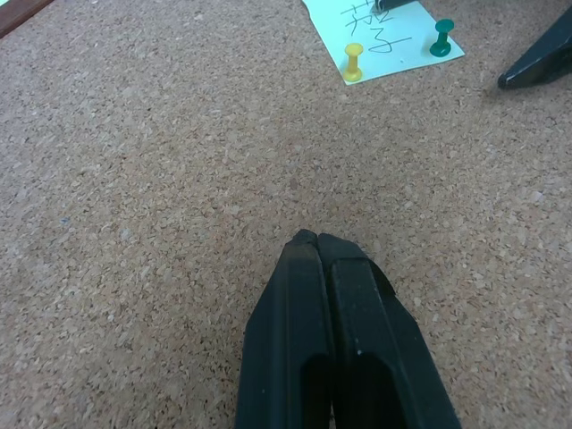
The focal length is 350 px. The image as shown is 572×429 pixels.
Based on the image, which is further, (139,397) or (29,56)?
(29,56)

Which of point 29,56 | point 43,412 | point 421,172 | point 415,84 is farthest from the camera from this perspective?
point 29,56

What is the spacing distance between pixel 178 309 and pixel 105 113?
0.296ft

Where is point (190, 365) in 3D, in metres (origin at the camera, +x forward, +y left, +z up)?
(0.095, 0.026, -0.040)

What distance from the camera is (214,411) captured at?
0.294 feet

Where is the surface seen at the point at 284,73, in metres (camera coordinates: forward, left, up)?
(0.148, 0.000, 0.060)

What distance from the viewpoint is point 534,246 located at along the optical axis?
10.6 centimetres

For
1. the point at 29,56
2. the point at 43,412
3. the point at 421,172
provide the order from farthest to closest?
the point at 29,56, the point at 421,172, the point at 43,412

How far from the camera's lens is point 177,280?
10.7 centimetres

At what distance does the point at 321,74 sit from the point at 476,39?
71 mm

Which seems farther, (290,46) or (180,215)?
(290,46)

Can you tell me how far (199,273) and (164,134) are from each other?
0.060 metres

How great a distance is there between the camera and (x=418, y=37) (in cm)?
15.5

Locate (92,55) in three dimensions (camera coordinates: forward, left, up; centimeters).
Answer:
(16.1, 8.9, 7.4)

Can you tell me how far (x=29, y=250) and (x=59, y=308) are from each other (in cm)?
2.5

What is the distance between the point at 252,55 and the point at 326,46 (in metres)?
0.033

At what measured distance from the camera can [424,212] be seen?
114 millimetres

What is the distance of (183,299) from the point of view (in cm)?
10.4

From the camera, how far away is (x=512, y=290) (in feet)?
0.329

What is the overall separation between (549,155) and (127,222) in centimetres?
14.6

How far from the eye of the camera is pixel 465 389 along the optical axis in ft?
0.292

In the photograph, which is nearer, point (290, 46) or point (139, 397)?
point (139, 397)

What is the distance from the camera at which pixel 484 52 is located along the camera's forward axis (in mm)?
148
